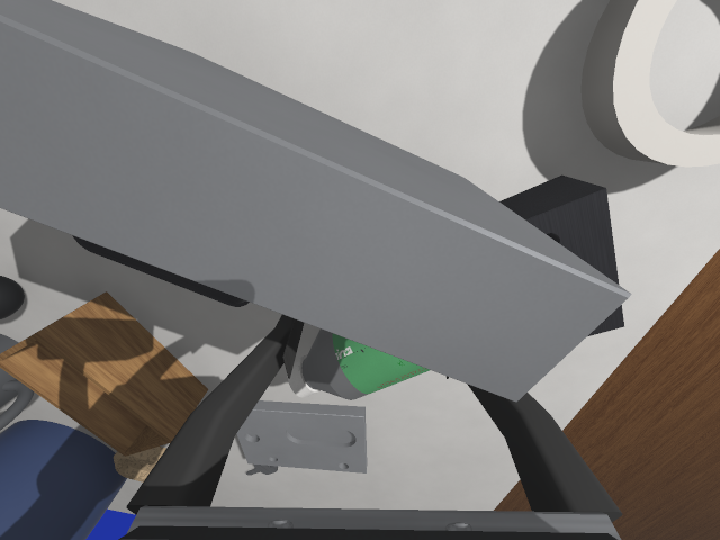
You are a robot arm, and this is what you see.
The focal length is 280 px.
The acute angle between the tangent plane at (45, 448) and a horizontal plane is 87°.
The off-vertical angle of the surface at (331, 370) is 61°.
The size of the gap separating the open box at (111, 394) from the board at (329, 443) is 2.6 cm.
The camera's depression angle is 62°.
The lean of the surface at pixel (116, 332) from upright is 0°.
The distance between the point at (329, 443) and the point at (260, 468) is 11.8 cm.
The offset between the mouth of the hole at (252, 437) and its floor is 0.5 cm.
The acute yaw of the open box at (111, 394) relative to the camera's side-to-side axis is 62°.
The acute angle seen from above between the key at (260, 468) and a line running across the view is 36°.
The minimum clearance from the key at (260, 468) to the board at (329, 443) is 0.8 cm.
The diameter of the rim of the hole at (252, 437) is 1.7 cm.
